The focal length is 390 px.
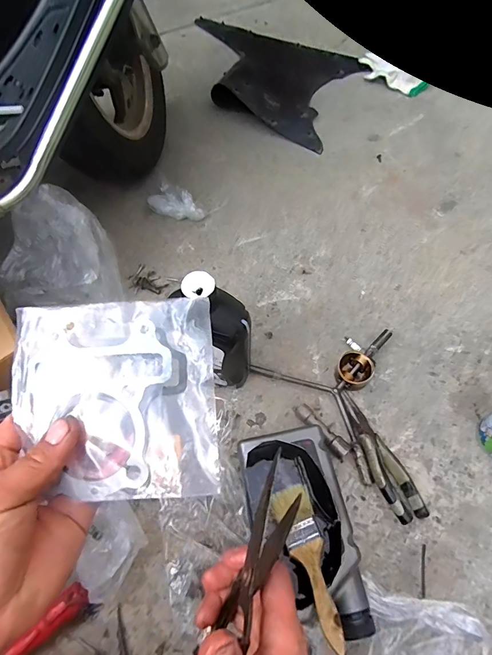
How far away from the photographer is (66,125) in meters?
0.465

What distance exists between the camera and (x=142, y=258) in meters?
0.717

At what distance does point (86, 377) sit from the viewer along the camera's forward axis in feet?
0.897

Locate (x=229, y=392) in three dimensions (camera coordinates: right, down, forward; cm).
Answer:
(-2.5, 9.8, 58.7)

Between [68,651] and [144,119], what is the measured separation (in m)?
0.850

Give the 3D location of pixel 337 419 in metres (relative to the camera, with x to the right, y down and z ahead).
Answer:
(0.133, 0.134, 0.570)

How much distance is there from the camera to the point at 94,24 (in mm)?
420

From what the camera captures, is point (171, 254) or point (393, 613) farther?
point (171, 254)

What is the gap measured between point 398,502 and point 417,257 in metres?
0.431

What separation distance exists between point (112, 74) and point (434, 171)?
0.657m

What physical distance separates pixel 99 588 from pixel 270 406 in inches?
11.99

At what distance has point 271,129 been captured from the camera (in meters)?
0.893

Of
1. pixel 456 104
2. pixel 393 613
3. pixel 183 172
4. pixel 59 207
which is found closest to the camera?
pixel 393 613

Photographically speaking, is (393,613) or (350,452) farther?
(350,452)

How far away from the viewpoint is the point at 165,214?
76.2cm

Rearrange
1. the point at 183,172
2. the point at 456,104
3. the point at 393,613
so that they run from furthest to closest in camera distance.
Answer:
the point at 456,104 → the point at 183,172 → the point at 393,613

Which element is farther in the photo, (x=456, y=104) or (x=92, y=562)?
(x=456, y=104)

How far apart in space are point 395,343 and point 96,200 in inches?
24.21

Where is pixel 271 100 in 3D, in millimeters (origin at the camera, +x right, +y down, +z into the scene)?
(59, -530, 909)

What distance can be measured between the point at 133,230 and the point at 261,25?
2.728ft

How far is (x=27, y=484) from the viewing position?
0.233m

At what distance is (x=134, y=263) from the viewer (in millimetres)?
707

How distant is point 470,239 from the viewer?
0.729m
